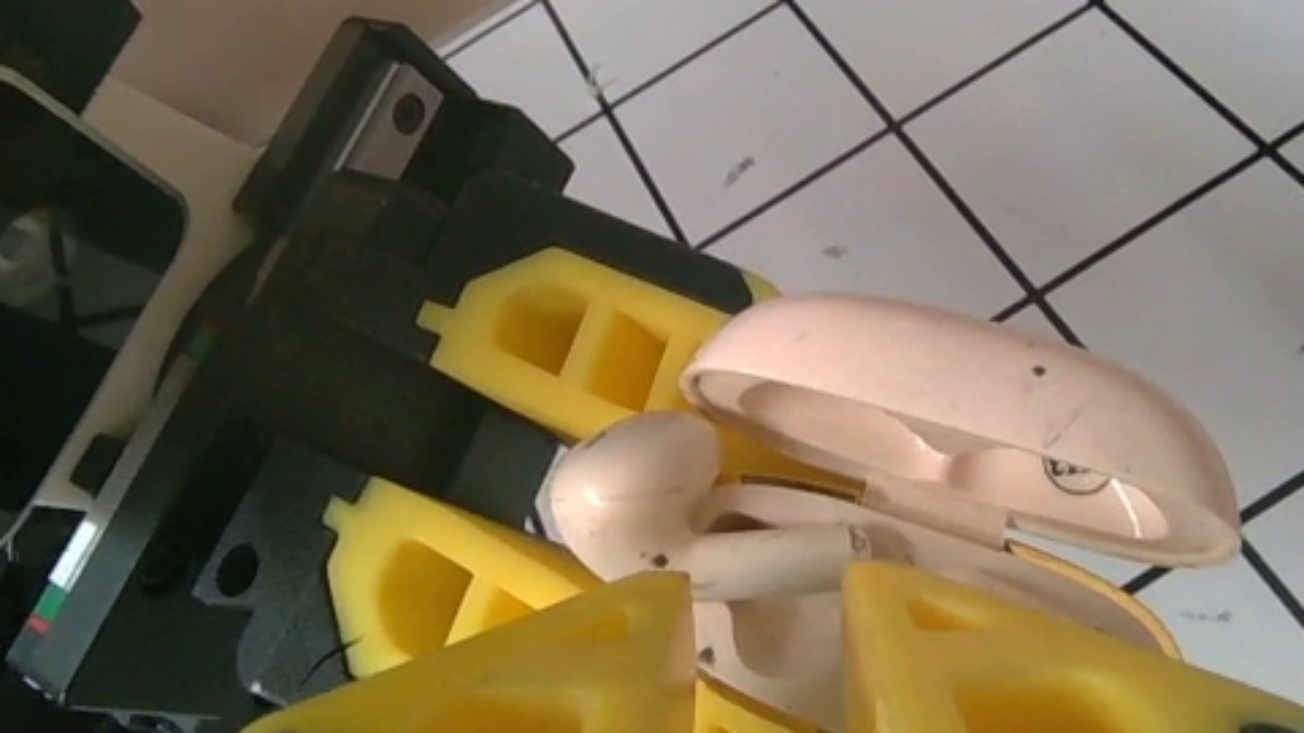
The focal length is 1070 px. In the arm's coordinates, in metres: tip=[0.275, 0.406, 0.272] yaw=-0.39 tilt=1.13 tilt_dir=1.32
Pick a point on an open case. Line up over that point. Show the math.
Open case: pixel (959, 434)
Spot straight below the gripper: (788, 646)
Error right in the picture ≈ 0.018 m
Error up in the picture ≈ 0.014 m
Picture right, in the arm's axes = (cos(yaw), sin(yaw)) = (cos(-0.39), sin(-0.39)) = (0.925, -0.380)
Picture up, in the arm's axes = (-sin(yaw), cos(yaw)) = (0.380, 0.925)
Move = error right × picture right + error up × picture up = 0.018 × (0.925, -0.380) + 0.014 × (0.380, 0.925) = (0.022, 0.006) m
New position = tip + move = (0.275, 0.406) + (0.022, 0.006) = (0.297, 0.412) m
Length of the move = √(0.022² + 0.006²) = 0.023 m
Lined up before moving (within 0.02 m)? 0.023 ≥ 0.02, so no
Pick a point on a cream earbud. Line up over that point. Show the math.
Cream earbud: pixel (647, 488)
Spot straight below the gripper: (788, 646)
Error right in the picture ≈ -0.011 m
Error up in the picture ≈ 0.013 m
Picture right, in the arm's axes = (cos(yaw), sin(yaw)) = (cos(-0.39), sin(-0.39)) = (0.925, -0.380)
Picture up, in the arm's axes = (-sin(yaw), cos(yaw)) = (0.380, 0.925)
Move = error right × picture right + error up × picture up = -0.011 × (0.925, -0.380) + 0.013 × (0.380, 0.925) = (-0.005, 0.016) m
New position = tip + move = (0.275, 0.406) + (-0.005, 0.016) = (0.270, 0.422) m
Length of the move = √((-0.005)² + 0.016²) = 0.017 m
Lined up before moving (within 0.02 m)? 0.017 < 0.02, so yes
